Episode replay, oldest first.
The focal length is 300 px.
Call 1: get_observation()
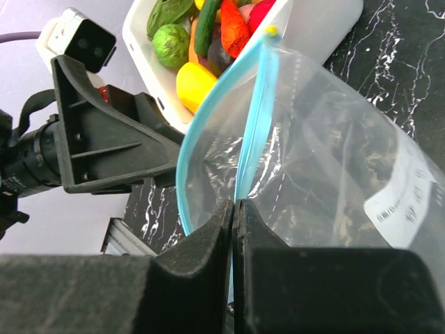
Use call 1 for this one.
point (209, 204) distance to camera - 18.3 cm.
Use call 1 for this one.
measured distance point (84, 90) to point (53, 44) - 8.1 cm.
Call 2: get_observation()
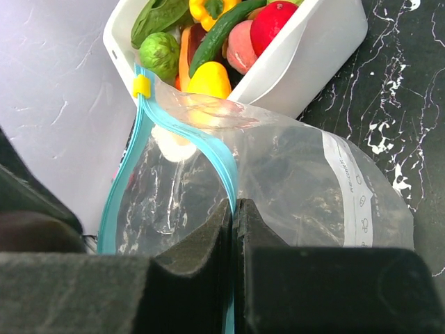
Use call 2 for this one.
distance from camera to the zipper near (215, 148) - 15.1 cm.
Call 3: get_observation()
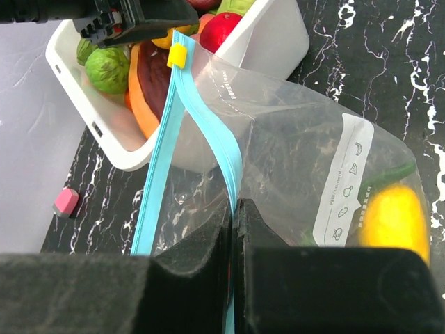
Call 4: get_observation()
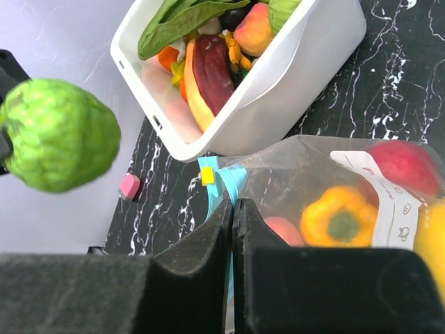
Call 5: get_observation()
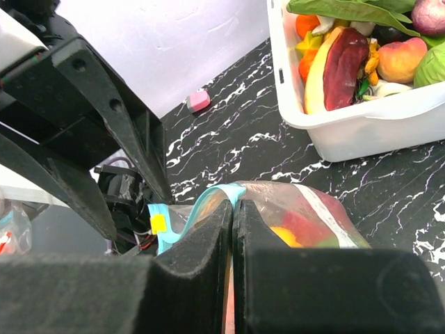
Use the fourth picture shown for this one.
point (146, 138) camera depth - 73.0 cm.
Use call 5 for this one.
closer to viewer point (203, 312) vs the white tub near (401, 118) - Point (203, 312).
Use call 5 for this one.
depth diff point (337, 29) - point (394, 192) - 11.1 cm.
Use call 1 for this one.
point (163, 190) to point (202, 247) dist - 60.8 cm.
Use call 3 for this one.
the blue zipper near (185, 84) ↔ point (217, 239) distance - 11.6 cm.
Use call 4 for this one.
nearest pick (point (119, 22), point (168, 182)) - Point (168, 182).
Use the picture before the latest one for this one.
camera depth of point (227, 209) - 12.9 cm.
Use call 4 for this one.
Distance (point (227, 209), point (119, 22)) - 73.2 cm.
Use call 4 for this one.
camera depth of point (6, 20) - 59.4 cm.
